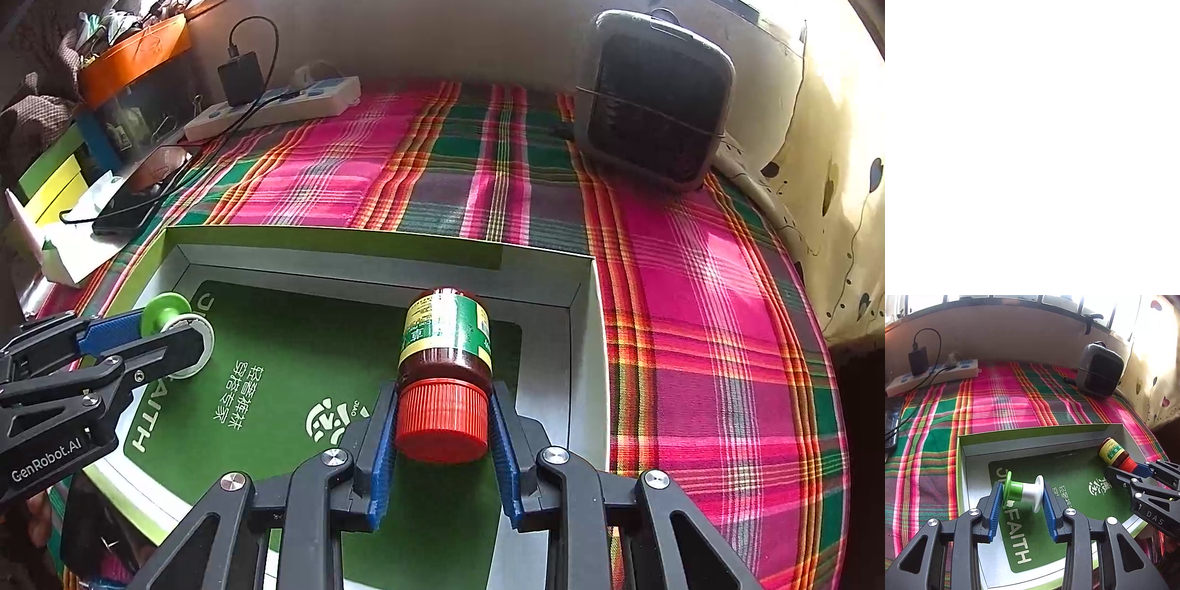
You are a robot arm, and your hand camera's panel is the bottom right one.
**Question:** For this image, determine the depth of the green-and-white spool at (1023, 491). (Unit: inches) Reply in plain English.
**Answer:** The z-distance from the camera to the green-and-white spool at (1023, 491) is 4.2 inches.

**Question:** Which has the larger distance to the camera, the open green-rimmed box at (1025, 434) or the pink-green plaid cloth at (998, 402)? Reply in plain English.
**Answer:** As for the open green-rimmed box at (1025, 434) and the pink-green plaid cloth at (998, 402), the farther away is the pink-green plaid cloth.

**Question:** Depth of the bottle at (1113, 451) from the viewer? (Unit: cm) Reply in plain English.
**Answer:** Measured from the camera, the bottle at (1113, 451) is 16.0 centimeters away.

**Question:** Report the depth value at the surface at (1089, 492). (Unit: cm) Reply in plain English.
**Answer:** The surface at (1089, 492) lies at roughly 15.0 centimeters from the camera.

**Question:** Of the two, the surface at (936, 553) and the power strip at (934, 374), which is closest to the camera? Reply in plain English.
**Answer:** Of the surface at (936, 553) and the power strip at (934, 374), the lower depth value goes to the surface at (936, 553).

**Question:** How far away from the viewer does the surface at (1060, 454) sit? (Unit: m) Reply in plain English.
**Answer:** In camera coordinates, the surface at (1060, 454) has a depth of 0.178 meters.

